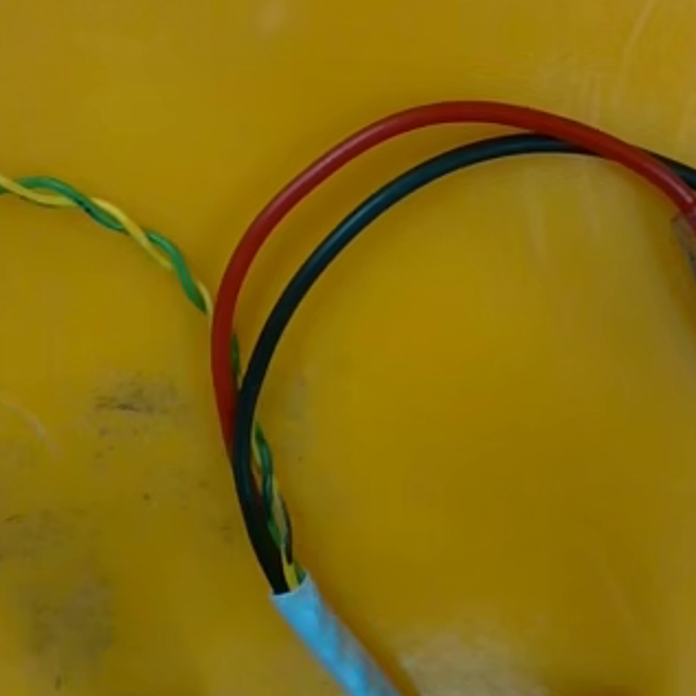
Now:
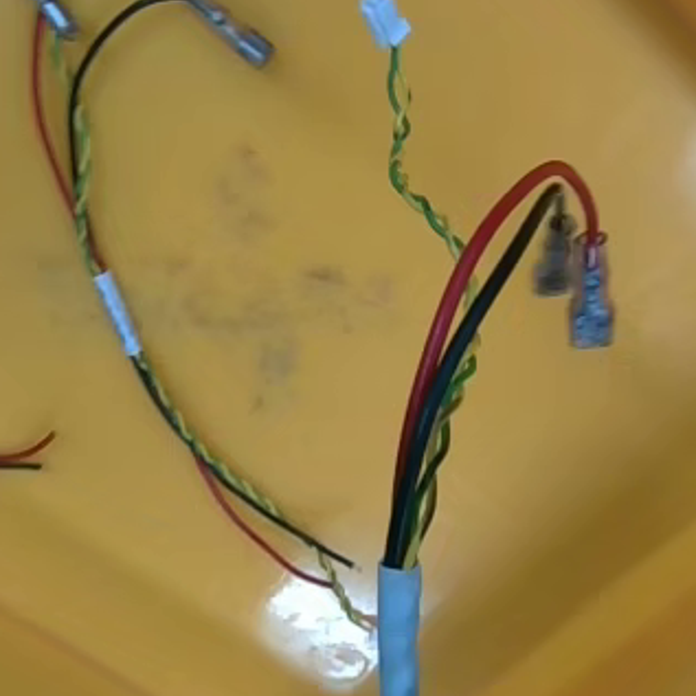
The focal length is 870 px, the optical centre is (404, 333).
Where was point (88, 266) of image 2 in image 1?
out of view
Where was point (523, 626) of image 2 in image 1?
out of view
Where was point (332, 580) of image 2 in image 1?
out of view
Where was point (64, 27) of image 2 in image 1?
out of view
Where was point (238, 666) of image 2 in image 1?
out of view
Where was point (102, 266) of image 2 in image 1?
out of view
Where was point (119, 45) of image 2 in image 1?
out of view
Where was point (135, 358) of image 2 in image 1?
out of view
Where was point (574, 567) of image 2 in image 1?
out of view
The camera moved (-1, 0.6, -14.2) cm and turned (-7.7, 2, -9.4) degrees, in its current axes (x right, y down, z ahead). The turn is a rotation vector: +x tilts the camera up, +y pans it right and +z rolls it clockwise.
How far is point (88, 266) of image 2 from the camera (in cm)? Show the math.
Match in image 1: out of view, so can't triangulate
Depth by eye ~ 22.8 cm
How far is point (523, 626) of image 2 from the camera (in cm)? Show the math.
Match in image 1: out of view, so can't triangulate
Depth by eye ~ 28.3 cm
